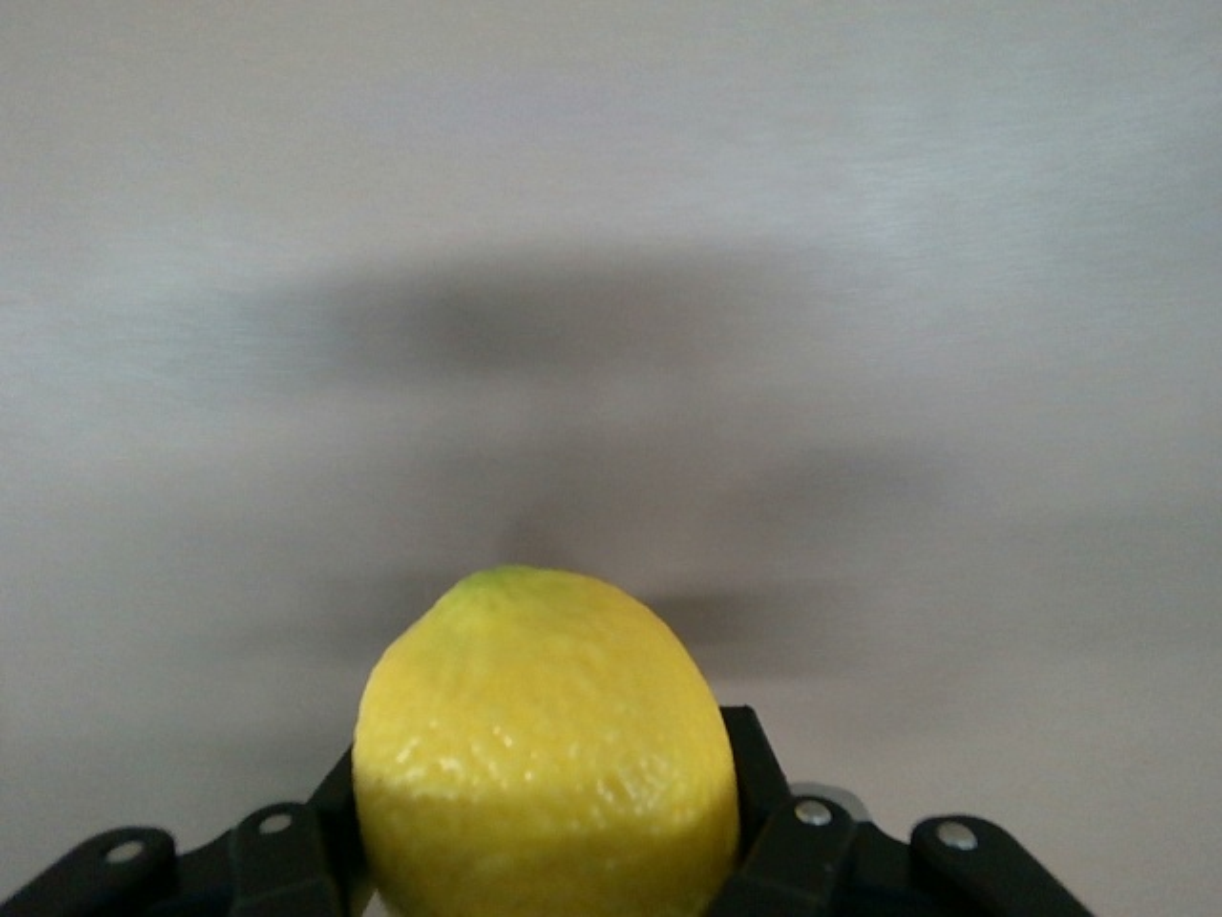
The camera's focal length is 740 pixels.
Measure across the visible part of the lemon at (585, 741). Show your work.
Actual size ≈ 6.2 cm
Opposite edges: (354, 741), (728, 741)
Size in the image = 728 - 354 = 374 px
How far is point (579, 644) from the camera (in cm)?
12.2
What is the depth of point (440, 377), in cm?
19.3
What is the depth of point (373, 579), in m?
0.21
